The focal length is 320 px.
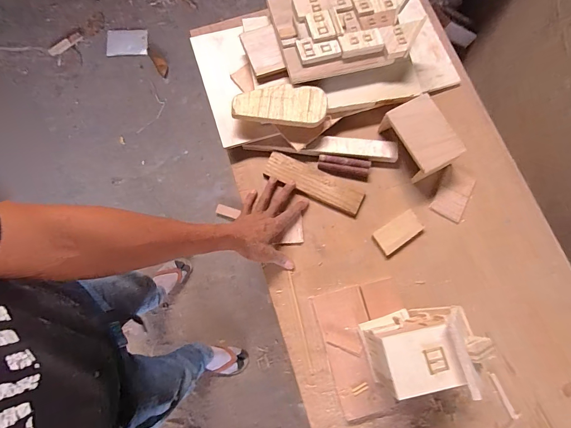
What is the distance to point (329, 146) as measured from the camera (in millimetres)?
602

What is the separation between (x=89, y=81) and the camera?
1.51 metres

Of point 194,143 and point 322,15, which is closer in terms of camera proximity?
point 322,15

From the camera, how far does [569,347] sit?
0.51 metres

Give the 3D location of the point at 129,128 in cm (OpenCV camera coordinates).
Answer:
(-71.9, -39.5, 147.6)

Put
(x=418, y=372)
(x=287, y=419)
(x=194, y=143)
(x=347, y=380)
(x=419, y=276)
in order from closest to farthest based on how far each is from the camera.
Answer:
1. (x=418, y=372)
2. (x=347, y=380)
3. (x=419, y=276)
4. (x=287, y=419)
5. (x=194, y=143)

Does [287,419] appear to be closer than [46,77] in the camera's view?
Yes

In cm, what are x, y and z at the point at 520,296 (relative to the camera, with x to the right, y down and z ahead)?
(41.1, 14.4, 54.1)

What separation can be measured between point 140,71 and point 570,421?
1848mm

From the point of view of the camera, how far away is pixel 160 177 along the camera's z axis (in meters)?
1.42

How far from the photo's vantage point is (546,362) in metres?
0.51

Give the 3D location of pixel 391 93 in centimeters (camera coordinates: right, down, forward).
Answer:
(20.3, -23.1, 60.0)

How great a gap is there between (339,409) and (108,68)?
1.70 m

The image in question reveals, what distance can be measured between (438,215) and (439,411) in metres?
0.33

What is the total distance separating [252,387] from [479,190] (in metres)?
1.09

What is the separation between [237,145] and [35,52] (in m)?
1.60

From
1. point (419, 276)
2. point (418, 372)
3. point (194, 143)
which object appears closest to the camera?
point (418, 372)

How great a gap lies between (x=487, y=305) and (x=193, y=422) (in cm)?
115.9

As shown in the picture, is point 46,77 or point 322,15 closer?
point 322,15

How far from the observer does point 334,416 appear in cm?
50.6

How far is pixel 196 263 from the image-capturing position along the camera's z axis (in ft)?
4.37

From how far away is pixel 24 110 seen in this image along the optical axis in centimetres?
149.2

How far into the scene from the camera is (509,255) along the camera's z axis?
56.0 cm
